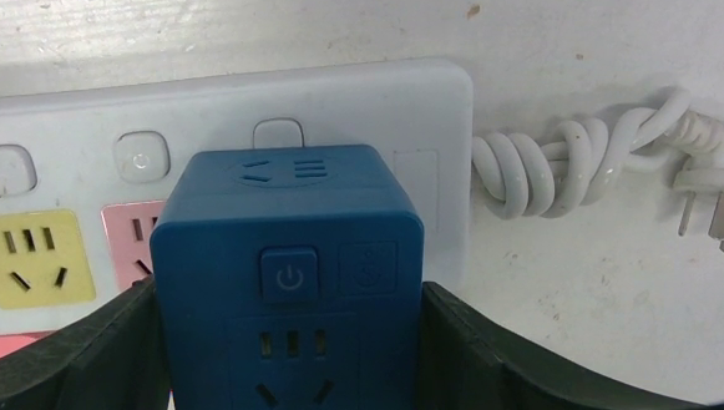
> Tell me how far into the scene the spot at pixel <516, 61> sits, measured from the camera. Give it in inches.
About 7.9in
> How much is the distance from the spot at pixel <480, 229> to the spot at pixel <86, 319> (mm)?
About 158mm
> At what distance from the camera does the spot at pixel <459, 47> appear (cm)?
About 19.5cm
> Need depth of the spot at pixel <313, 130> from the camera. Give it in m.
About 0.166m
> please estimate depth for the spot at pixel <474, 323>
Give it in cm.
About 10.7cm
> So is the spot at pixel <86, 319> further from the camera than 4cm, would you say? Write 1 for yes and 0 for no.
1
